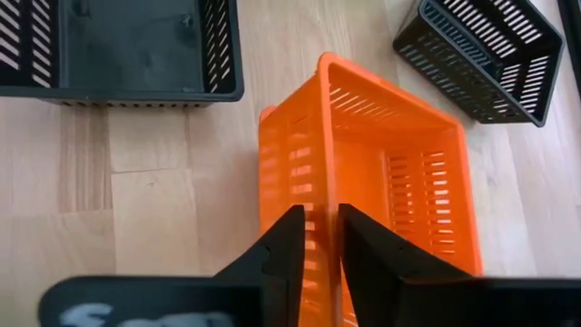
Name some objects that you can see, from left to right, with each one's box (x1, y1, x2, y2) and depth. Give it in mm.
black plastic basket: [0, 0, 244, 107], 173 mm
black plastic basket: [393, 0, 564, 127], 318 mm

